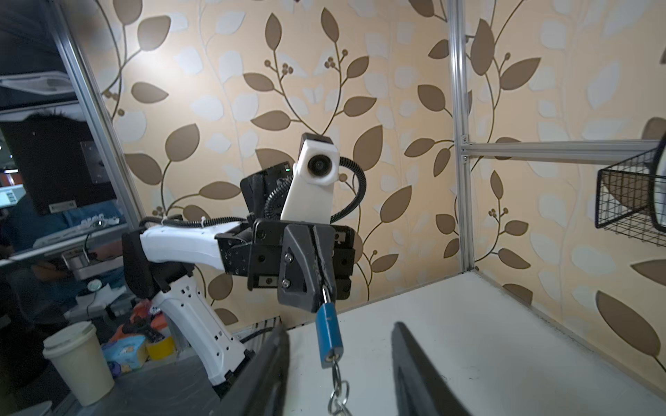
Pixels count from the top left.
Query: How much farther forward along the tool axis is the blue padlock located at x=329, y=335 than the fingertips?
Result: 2.2 cm
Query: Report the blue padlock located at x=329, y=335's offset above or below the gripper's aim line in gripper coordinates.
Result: 3.2 cm down
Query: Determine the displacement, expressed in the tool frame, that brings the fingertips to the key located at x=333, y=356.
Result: 0.3 cm left; 4.2 cm down; 1.8 cm forward
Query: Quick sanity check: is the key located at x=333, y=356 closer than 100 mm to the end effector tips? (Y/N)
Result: Y
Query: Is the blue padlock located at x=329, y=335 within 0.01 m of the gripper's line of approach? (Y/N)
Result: N
